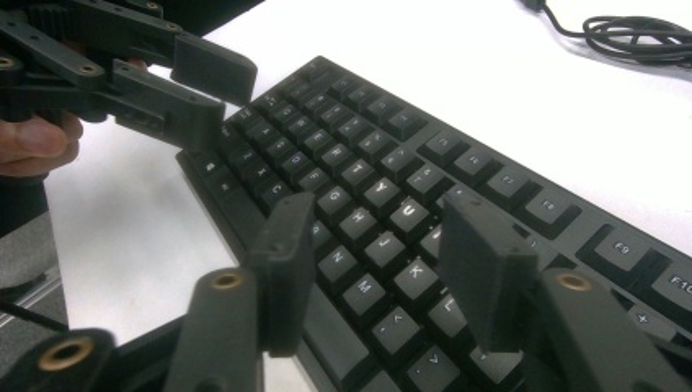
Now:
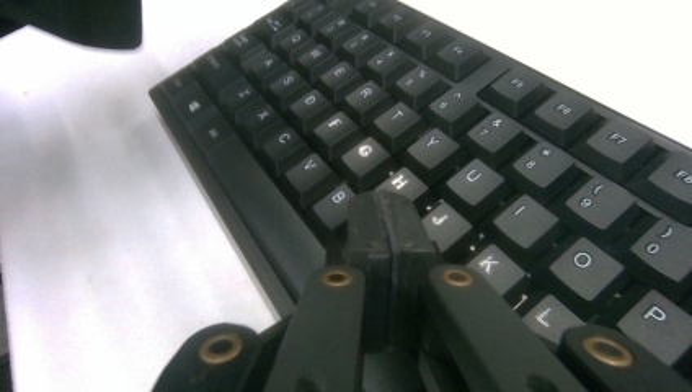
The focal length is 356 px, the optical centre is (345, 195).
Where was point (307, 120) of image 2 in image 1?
[294, 174]
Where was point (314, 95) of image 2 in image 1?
[299, 155]
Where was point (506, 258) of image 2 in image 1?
[427, 267]
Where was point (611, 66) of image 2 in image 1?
[525, 121]
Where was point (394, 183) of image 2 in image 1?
[354, 218]
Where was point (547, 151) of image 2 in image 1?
[460, 190]
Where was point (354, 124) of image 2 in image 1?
[327, 176]
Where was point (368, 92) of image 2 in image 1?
[338, 151]
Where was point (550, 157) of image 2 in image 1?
[462, 195]
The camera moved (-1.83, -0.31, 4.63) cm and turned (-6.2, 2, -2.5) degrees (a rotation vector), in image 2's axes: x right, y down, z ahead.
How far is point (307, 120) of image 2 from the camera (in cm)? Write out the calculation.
In image 1: (294, 174)
Lens distortion: small
Corrected for the turn = (294, 174) rotated by (6.2, -2, 2.5) degrees = (282, 132)
Disparity in x = 282 - 307 = -25 px
Pixels from centre = 282 - 345 = -63 px
Depth = (focal length × move right - pixels from centre × move ahead) / disparity = (356 × (-1.83) - (-63) × 4.63) / (-25) = (-651.48 - (-291.69)) / (-25) = -359.79 / (-25) = 14.4 cm
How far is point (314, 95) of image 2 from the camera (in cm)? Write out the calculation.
In image 1: (299, 155)
Lens distortion: small
Corrected for the turn = (299, 155) rotated by (6.2, -2, 2.5) degrees = (288, 113)
Disparity in x = 288 - 314 = -26 px
Pixels from centre = 288 - 345 = -57 px
Depth = (focal length × move right - pixels from centre × move ahead) / disparity = (356 × (-1.83) - (-57) × 4.63) / (-26) = (-651.48 - (-263.91)) / (-26) = -387.57 / (-26) = 14.9 cm
